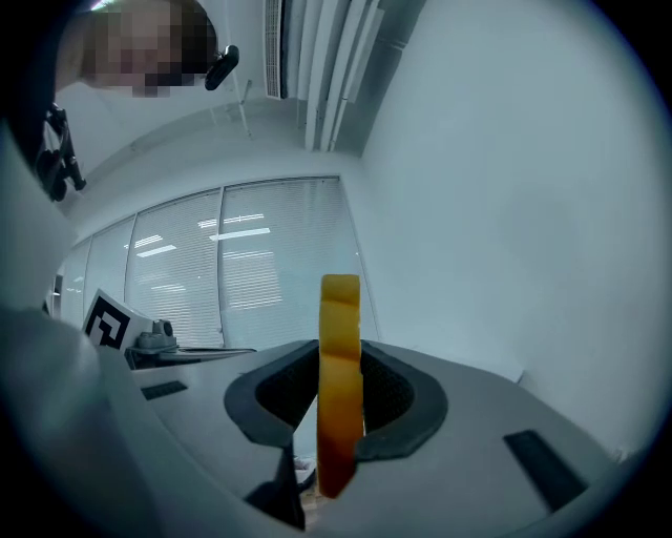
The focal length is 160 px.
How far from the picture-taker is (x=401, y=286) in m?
1.20

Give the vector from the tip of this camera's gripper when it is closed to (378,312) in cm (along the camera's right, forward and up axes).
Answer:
(31.9, 103.3, -28.7)

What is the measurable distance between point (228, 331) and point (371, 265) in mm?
1168

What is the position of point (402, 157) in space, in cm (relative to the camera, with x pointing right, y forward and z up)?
(44.8, 90.8, 74.9)

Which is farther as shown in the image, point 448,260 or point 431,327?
point 431,327

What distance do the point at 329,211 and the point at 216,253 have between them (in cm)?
97.6

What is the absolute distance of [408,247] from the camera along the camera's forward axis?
105.1cm

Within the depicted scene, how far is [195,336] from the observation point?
88.8cm

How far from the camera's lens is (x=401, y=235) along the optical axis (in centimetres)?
111.4

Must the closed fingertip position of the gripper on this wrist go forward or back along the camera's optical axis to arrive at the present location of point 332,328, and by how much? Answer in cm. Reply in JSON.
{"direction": "back", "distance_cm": 2.5}

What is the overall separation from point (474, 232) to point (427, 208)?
1.065 feet

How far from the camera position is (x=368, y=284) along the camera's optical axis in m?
1.19

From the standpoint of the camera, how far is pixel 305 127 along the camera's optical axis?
1.54 meters

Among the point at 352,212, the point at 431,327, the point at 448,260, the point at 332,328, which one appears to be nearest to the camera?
the point at 332,328

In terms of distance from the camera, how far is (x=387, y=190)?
46.33 inches

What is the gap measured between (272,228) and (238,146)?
3.882 feet

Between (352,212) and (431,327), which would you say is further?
(352,212)

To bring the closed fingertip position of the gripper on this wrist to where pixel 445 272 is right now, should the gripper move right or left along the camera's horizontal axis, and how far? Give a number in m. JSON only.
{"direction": "right", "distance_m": 0.598}

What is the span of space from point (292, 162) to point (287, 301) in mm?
1312

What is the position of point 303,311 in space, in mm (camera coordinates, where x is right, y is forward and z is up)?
(-230, 1081, -313)

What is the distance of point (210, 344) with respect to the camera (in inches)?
35.35

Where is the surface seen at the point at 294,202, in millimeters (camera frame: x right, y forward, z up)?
(-364, 1288, 559)

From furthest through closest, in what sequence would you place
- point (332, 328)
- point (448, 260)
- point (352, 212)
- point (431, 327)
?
point (352, 212)
point (431, 327)
point (448, 260)
point (332, 328)

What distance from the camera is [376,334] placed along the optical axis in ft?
3.64

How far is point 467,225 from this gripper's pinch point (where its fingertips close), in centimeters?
80.4

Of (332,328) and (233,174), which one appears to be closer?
(332,328)

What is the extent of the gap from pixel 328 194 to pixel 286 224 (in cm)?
47.0
